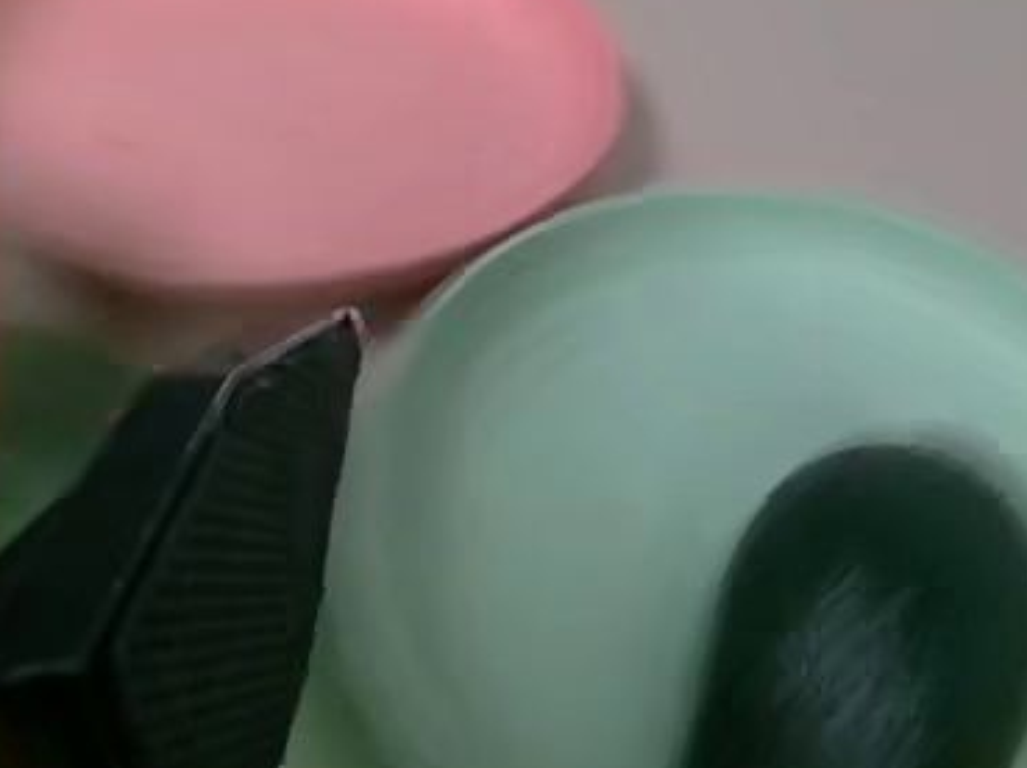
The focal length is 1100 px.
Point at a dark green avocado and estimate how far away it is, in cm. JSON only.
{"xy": [875, 663], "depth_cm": 16.9}
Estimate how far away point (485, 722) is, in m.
0.18
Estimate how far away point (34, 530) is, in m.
0.06
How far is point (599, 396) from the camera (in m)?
0.24
